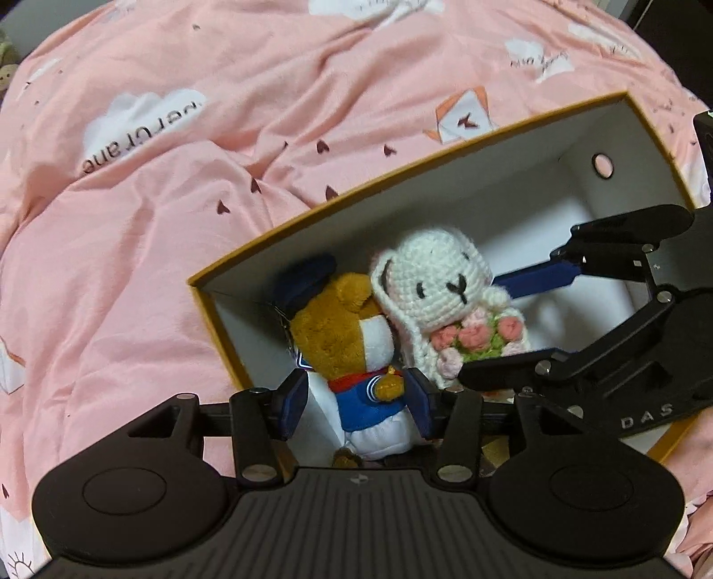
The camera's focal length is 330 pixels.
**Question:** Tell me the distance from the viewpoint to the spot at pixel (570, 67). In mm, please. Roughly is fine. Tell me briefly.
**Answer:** That's 330mm.

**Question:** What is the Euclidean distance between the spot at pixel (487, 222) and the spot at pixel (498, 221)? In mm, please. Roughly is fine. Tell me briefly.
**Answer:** approx 10mm

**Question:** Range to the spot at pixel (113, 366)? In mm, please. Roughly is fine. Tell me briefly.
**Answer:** The camera is 157mm from the spot at pixel (113, 366).

